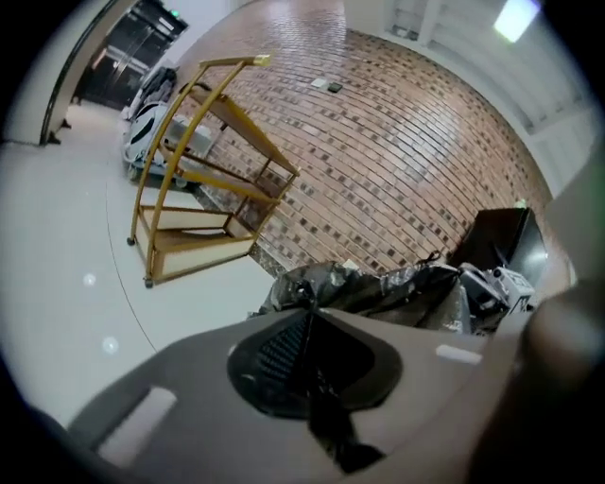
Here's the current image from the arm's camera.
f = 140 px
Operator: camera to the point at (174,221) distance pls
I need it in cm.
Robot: Estimated at 60.3 centimetres.
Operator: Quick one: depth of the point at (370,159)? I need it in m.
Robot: Roughly 0.787 metres from the viewpoint.
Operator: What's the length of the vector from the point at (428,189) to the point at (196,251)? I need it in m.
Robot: Straight line: 1.299 metres.
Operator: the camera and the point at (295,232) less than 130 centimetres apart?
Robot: yes
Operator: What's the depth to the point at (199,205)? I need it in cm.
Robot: The depth is 112.4 centimetres.
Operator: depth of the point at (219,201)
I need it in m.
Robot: It's 1.094 metres away.
